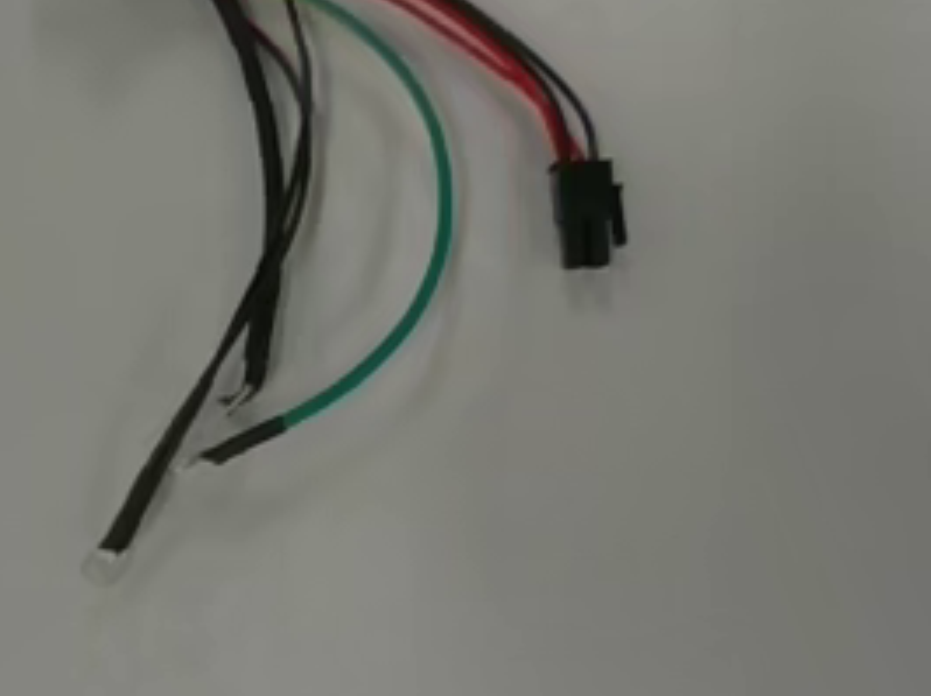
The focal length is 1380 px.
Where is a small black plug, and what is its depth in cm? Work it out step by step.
Location: (589, 201)
Opposite edges: (584, 158), (594, 266)
Apparent size = √((594 − 584)² + (266 − 158)²) = 108 px
Actual size ≈ 2.6 cm
Depth = focal length × actual size / apparent size = 1380 × 2.6 / 108 = 33.2 cm
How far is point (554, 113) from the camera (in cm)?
33.6
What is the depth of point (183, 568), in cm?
30.6
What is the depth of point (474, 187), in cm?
33.7
